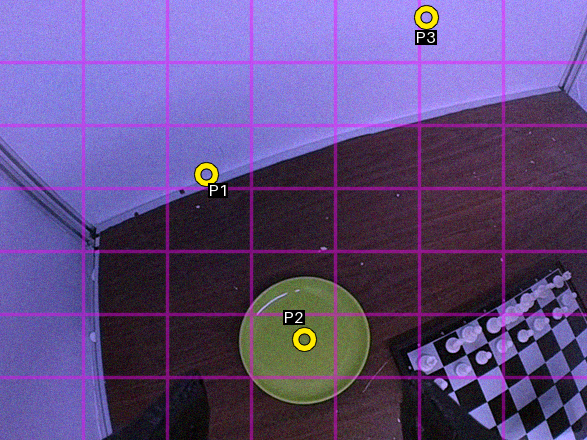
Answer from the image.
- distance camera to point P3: 37.1 centimetres
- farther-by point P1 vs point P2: 16.8 centimetres
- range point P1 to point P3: 44.8 centimetres
